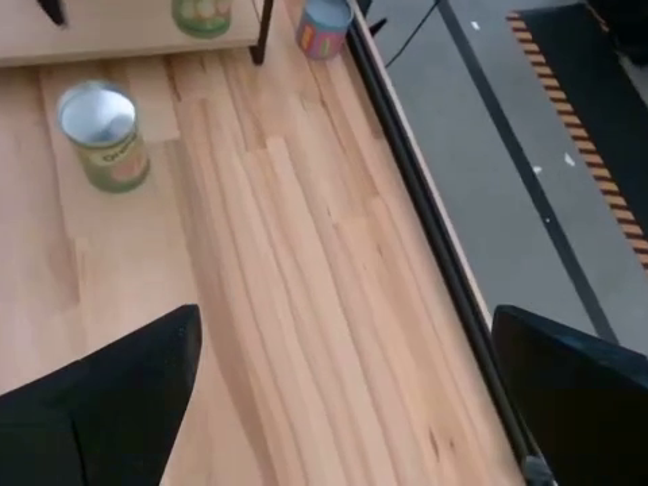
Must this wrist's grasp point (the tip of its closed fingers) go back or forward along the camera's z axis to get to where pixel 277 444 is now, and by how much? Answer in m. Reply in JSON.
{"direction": "forward", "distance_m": 0.313}

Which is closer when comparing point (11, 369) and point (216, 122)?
point (11, 369)

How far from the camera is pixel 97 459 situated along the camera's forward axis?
0.206ft

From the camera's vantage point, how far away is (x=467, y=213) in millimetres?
1598

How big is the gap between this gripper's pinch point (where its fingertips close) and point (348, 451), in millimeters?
379

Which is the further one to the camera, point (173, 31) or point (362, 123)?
point (362, 123)

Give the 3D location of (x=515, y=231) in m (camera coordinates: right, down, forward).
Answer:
(0.700, -0.042, 1.623)

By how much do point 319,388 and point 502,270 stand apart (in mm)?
1275

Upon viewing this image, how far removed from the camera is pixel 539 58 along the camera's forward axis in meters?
1.966

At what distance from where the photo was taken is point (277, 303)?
469 millimetres

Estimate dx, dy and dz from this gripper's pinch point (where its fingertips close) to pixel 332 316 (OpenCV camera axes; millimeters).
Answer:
(2, 61, 370)

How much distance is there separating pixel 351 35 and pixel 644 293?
1.657m

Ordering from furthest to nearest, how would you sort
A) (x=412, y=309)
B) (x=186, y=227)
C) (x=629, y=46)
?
(x=629, y=46) > (x=412, y=309) > (x=186, y=227)

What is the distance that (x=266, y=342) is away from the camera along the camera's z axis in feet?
1.484

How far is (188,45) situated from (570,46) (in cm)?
212.5

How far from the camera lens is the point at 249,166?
20.28 inches

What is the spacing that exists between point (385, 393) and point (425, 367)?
0.184ft

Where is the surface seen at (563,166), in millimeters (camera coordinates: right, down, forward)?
(966, -307, 1787)

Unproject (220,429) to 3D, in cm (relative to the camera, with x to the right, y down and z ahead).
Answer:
(-9.9, 17.9, 41.5)

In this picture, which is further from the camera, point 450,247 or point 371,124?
point 371,124

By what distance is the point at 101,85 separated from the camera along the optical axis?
0.396 metres

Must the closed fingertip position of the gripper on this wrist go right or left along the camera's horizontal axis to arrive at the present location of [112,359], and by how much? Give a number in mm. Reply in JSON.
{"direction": "left", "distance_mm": 44}

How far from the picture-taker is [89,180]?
0.456 meters

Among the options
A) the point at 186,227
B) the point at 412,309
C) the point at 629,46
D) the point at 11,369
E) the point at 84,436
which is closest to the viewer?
the point at 84,436

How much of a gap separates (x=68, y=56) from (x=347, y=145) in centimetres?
32.8

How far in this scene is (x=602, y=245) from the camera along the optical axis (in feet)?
5.583

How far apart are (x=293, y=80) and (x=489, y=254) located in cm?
119.7
